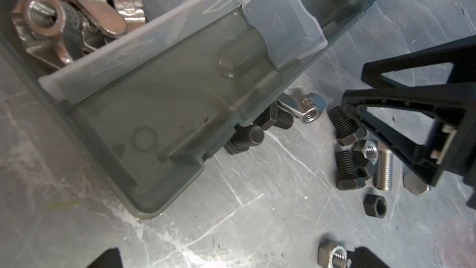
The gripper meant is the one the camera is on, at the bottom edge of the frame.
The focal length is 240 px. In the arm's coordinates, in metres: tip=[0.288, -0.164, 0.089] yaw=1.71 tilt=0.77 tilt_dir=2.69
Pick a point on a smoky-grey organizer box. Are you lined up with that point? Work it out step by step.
Smoky-grey organizer box: at (249, 6)
Spot straight below the gripper: (179, 222)
Gap right in the picture ≈ 0.046 m
Gap up in the picture ≈ 0.151 m
Picture right, in the arm's axes = (cos(yaw), sin(yaw)) = (cos(1.71), sin(1.71)) = (-0.139, 0.990)
Picture up, in the arm's axes = (-sin(yaw), cos(yaw)) = (-0.990, -0.139)
Move = gap right · picture right + gap up · picture up = 0.046 · (-0.139, 0.990) + 0.151 · (-0.990, -0.139) = (-0.156, 0.025) m
Target = tip + move = (0.288, -0.164) + (-0.156, 0.025) = (0.132, -0.139) m
Distance to move = √((-0.156)² + 0.025²) = 0.158 m
Lined up (within 0.02 m)? 0.158 ≥ 0.02, so no
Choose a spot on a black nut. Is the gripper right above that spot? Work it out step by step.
Black nut: at (375, 206)
Spot straight below the gripper: (179, 222)
Gap right in the picture ≈ 0.195 m
Gap up in the picture ≈ -0.004 m
Picture right, in the arm's axes = (cos(yaw), sin(yaw)) = (cos(1.71), sin(1.71)) = (-0.139, 0.990)
Picture up, in the arm's axes = (-sin(yaw), cos(yaw)) = (-0.990, -0.139)
Move = gap right · picture right + gap up · picture up = 0.195 · (-0.139, 0.990) + (-0.004) · (-0.990, -0.139) = (-0.023, 0.194) m
Target = tip + move = (0.288, -0.164) + (-0.023, 0.194) = (0.265, 0.030) m
Distance to move = √((-0.023)² + 0.194²) = 0.195 m
Lined up (within 0.02 m)? 0.195 ≥ 0.02, so no
